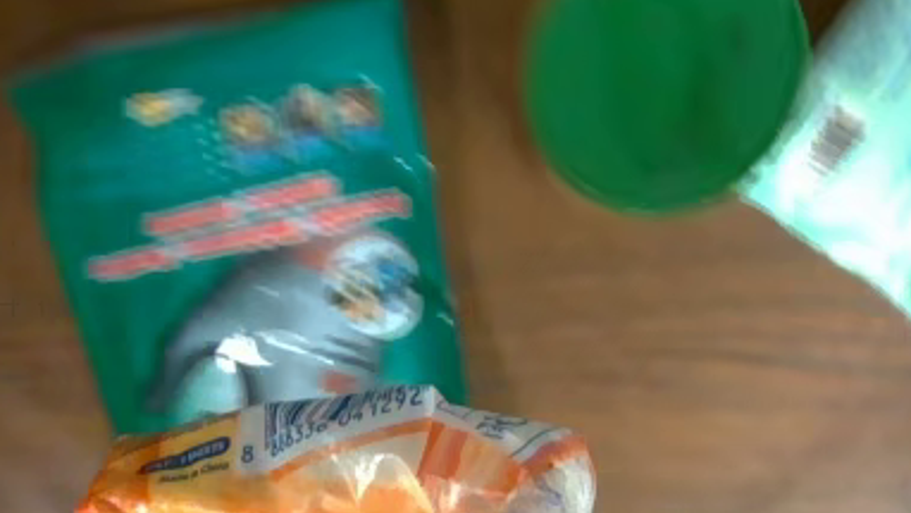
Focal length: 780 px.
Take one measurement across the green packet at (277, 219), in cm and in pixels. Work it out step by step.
Actual size ≈ 13.5 cm
Edges: (57, 261), (432, 190)
Size in pixels = √((432 - 57)² + (261 - 190)²) = 382 px
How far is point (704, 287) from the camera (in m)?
0.273
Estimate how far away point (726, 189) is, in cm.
18.6
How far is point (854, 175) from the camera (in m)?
0.237
